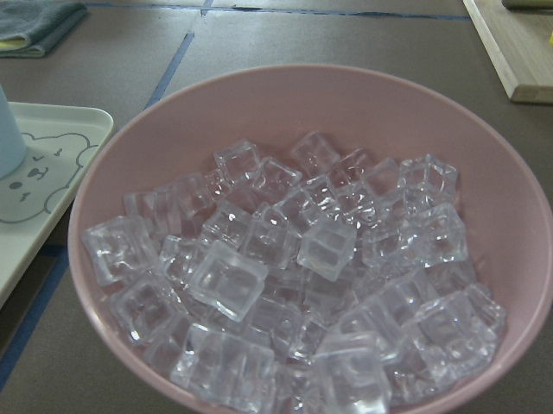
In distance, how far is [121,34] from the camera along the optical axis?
0.49 m

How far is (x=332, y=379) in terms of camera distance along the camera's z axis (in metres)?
0.14

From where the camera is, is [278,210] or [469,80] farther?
[469,80]

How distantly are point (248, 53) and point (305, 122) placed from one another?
231 millimetres

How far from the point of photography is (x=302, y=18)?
50.8cm

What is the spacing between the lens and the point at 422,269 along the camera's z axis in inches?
7.54

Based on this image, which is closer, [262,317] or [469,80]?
[262,317]

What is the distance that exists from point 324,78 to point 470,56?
0.920ft

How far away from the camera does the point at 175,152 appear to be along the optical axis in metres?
0.23

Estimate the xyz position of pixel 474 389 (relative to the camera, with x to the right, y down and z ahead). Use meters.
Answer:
(0.062, 0.056, 0.125)

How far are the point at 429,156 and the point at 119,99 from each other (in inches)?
11.99

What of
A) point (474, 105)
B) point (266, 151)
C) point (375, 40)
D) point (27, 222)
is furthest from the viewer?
point (375, 40)

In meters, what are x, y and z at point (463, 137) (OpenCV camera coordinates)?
(0.099, -0.038, 0.213)

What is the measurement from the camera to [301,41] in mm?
467

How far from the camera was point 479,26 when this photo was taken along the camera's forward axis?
1.526 feet

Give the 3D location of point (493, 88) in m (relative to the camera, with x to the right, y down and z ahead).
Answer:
(0.215, -0.120, 0.397)

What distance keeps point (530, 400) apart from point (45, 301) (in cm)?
28.2

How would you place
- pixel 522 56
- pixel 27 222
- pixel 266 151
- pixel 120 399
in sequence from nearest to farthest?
pixel 120 399, pixel 266 151, pixel 27 222, pixel 522 56

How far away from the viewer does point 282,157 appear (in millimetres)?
266

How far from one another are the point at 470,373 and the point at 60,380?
20.4cm

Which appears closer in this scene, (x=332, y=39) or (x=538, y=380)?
(x=538, y=380)

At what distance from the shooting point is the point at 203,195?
23.0cm

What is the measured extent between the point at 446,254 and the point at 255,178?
0.12 metres
